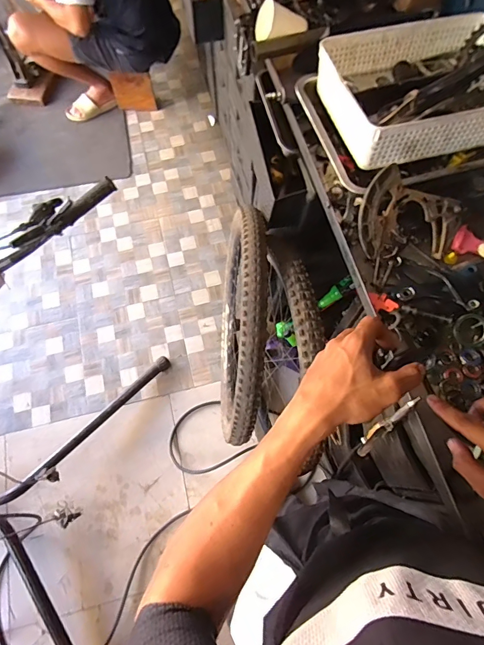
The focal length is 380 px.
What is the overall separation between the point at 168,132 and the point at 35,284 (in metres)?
0.990

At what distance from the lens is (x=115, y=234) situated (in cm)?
171.2

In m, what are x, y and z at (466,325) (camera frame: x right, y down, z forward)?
(0.365, 0.005, 0.622)

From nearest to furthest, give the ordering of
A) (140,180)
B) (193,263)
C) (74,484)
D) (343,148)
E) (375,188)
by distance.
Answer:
1. (375,188)
2. (343,148)
3. (74,484)
4. (193,263)
5. (140,180)

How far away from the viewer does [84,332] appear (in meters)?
1.538

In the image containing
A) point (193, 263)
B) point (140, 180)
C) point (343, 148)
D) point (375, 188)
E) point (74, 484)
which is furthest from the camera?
point (140, 180)

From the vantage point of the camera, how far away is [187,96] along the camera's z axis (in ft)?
6.694

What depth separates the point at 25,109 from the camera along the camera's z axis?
192.5 centimetres

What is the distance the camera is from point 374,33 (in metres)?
0.680

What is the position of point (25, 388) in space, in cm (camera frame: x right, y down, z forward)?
(-81.7, 24.9, 144.9)

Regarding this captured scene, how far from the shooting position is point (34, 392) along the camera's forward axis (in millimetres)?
1446

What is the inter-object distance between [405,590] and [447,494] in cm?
27.8

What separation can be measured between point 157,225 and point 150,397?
0.770 m

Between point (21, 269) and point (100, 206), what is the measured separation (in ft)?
1.433

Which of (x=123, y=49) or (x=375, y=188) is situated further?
(x=123, y=49)

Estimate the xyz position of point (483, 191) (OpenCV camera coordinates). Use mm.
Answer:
(460, -249, 729)

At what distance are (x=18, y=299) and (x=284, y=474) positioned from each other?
1568mm

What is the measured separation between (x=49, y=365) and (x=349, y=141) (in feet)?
4.361

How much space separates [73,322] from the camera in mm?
1555

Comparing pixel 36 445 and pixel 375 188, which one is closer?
pixel 375 188

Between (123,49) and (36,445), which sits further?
(123,49)

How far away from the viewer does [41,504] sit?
131.3 centimetres

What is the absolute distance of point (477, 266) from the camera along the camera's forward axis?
0.643 meters
